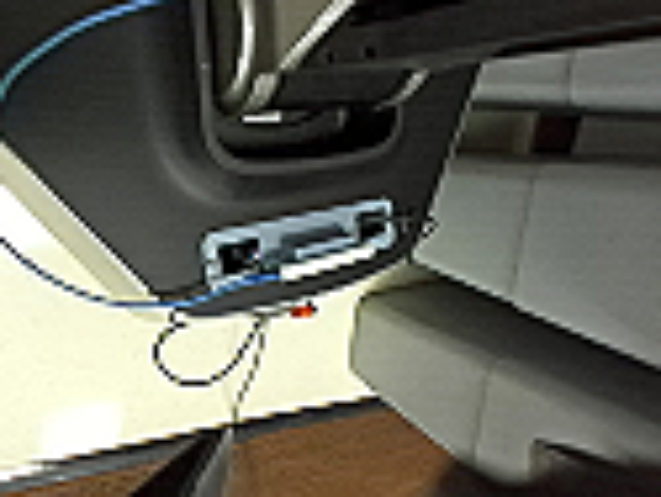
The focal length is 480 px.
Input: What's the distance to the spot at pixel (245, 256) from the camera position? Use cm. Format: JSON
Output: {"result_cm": 42.9}
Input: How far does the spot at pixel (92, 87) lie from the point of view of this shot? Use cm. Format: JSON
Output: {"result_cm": 33.2}
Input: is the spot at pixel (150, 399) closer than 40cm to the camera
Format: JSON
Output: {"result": false}
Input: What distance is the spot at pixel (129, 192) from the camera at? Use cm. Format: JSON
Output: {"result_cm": 35.7}
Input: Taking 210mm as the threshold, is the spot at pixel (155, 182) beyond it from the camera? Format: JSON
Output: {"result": true}
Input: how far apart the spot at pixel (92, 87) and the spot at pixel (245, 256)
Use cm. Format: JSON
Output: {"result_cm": 18.2}
